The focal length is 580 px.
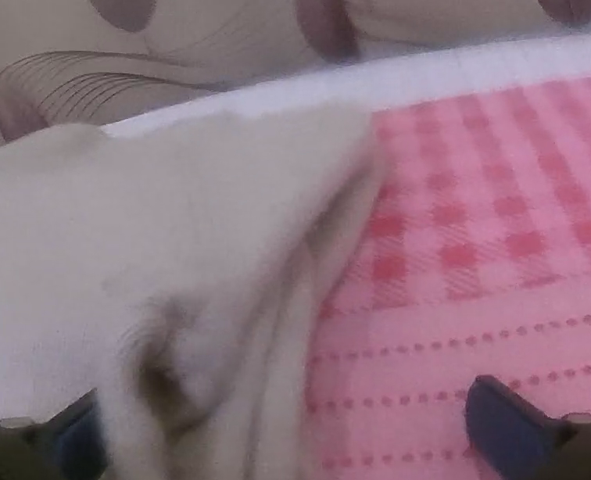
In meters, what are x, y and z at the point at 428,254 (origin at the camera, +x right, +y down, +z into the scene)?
(0.048, 0.005, 0.210)

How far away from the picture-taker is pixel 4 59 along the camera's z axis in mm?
427

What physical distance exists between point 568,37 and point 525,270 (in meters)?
0.238

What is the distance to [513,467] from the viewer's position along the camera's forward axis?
10.6 centimetres

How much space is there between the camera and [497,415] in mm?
118

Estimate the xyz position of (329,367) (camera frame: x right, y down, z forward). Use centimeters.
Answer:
(1.0, 3.9, 17.7)

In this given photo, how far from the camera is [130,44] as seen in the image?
41.3cm

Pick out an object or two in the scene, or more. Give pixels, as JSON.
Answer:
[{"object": "cloth", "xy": [56, 262]}]

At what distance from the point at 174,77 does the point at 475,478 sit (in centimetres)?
37.2

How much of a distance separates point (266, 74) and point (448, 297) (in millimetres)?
274

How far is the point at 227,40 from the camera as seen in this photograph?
403 mm

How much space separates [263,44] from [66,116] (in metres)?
0.180

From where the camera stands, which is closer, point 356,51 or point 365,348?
point 365,348

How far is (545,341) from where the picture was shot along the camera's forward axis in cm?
16.0

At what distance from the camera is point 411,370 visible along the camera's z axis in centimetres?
16.7

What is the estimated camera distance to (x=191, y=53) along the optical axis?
41.2 centimetres

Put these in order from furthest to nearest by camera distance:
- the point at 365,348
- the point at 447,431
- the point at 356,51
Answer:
the point at 356,51 > the point at 365,348 > the point at 447,431

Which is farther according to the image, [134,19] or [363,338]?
[134,19]
